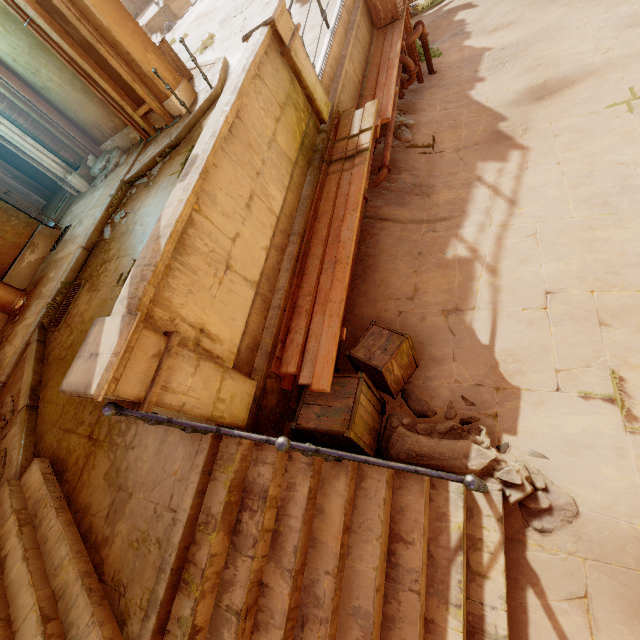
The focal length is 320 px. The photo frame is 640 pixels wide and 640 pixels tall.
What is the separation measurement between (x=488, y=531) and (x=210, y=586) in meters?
2.40

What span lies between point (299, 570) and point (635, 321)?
434 centimetres

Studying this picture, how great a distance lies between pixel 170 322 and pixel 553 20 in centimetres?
1213

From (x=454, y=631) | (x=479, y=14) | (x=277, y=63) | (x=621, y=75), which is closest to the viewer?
(x=454, y=631)

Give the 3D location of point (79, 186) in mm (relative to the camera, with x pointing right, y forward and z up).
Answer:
(-6676, 8883, 3706)

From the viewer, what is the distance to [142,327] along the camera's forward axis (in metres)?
2.39

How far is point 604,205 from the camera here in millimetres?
4586

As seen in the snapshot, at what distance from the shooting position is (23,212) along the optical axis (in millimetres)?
7570

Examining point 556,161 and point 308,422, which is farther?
point 556,161

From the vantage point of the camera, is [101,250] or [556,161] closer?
[556,161]

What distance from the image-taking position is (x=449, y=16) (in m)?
11.1

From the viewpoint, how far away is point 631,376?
330 cm

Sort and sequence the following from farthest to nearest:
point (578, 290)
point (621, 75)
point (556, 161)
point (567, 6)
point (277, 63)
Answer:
1. point (567, 6)
2. point (621, 75)
3. point (556, 161)
4. point (277, 63)
5. point (578, 290)

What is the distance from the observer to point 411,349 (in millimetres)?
3895

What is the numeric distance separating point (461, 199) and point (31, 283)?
31.5 ft

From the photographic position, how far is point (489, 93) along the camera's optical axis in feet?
24.5

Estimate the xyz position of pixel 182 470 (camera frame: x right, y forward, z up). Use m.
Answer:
(-1.28, 2.98, -1.40)

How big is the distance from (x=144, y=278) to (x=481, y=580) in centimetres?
374

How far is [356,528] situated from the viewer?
2.83 metres

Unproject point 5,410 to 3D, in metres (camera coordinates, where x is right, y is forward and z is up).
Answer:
(-4.98, 5.07, -1.43)

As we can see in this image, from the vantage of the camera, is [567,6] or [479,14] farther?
[479,14]

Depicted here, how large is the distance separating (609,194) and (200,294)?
5.82 m

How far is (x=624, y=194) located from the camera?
180 inches
